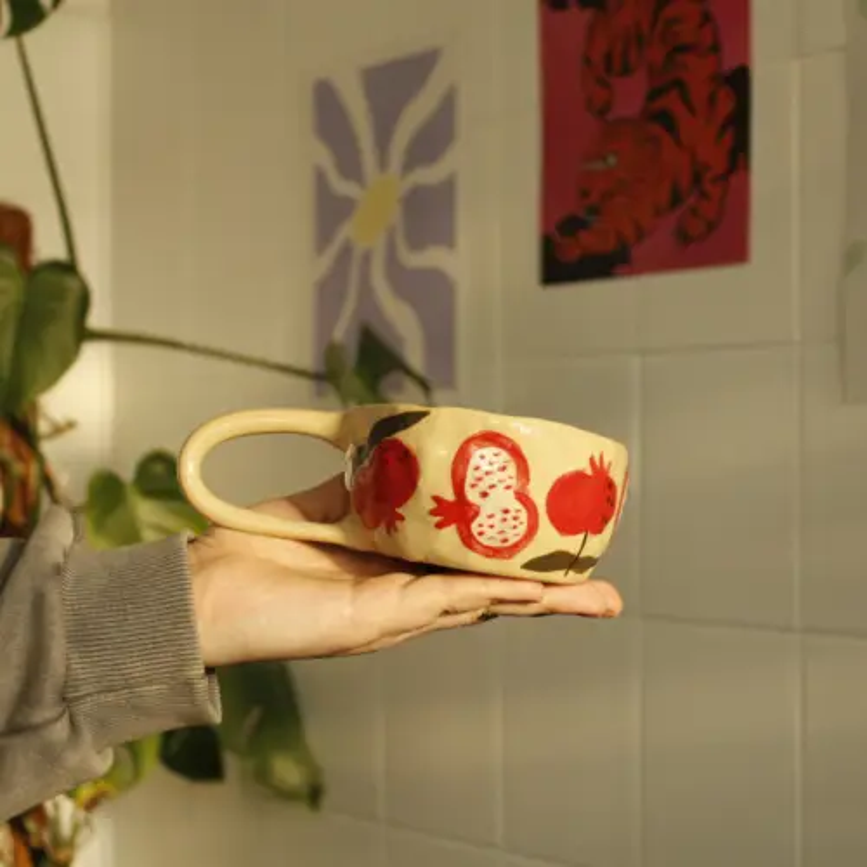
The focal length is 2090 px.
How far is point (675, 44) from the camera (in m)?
1.553
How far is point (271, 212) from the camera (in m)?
1.903
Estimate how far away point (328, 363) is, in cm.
182.7
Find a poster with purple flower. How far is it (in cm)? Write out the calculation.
Pixel: (389, 208)
Opposite edges: (385, 63), (417, 368)
Size in pixels = √((417 − 385)² + (368 − 63)²) = 307 px
Actual size ≈ 26.0 cm
Distance = focal length × actual size / size in pixels = 2090 × 26.0 / 307 = 177.0 cm
